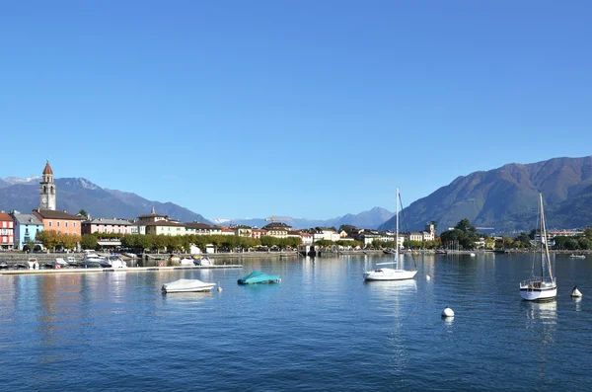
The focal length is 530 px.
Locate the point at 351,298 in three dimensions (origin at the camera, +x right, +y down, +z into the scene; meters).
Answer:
(6.57, 12.09, 62.34)

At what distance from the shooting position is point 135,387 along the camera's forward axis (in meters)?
27.9

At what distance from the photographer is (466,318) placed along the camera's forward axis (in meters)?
48.2

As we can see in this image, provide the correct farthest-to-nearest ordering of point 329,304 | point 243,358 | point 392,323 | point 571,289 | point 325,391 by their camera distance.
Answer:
point 571,289 → point 329,304 → point 392,323 → point 243,358 → point 325,391

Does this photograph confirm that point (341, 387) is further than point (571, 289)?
No

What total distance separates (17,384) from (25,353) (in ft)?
21.5

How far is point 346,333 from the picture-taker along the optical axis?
41.2 m

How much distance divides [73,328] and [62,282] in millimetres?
39565

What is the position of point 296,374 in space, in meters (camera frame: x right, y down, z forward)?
(0.03, 10.21, 30.25)

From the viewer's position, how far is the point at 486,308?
54.7 m

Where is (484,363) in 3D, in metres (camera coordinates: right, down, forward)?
(11.68, 10.36, 32.69)

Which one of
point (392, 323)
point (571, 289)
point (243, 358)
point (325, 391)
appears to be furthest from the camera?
point (571, 289)

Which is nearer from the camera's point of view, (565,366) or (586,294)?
(565,366)

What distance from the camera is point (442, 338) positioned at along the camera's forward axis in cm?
3981

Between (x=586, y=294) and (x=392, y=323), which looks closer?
(x=392, y=323)

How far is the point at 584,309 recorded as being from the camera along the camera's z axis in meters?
53.6

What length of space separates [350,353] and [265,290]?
121 feet

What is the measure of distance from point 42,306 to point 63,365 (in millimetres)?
24261

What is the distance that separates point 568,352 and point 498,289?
129ft

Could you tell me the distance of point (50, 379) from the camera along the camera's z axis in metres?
29.4

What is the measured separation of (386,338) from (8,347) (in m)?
26.7

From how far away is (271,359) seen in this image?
33.3 meters

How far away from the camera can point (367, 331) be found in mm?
42219
